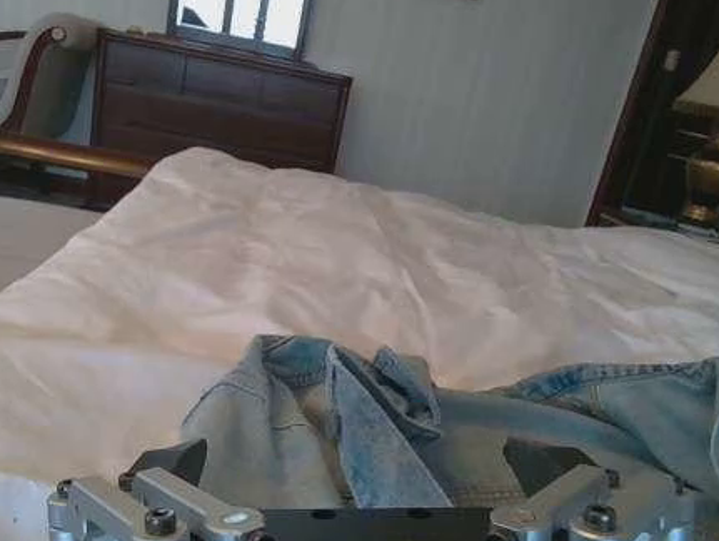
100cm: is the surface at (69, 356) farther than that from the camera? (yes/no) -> no
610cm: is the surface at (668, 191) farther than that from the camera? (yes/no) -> no
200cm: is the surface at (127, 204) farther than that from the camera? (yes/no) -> no
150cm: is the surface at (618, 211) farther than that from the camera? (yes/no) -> yes
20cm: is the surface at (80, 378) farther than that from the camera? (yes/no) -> yes
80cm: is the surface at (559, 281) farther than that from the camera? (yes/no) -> yes
